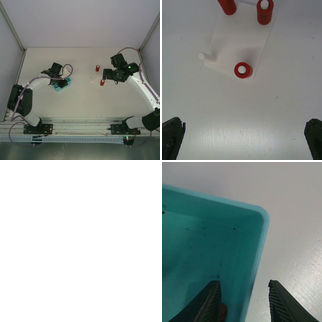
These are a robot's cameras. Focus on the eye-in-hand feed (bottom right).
How do I reposition the tool tip sideways and up or down so it's aimed at the teal bin at column 193, row 200?
A. 3.1 centimetres right, 4.7 centimetres down
B. 3.1 centimetres left, 4.7 centimetres up
C. 3.1 centimetres right, 4.7 centimetres up
D. 3.1 centimetres left, 4.7 centimetres down
=> B
What's the approach-axis offset to the teal bin at column 193, row 200 from the fingertips?
=> 2.9 centimetres
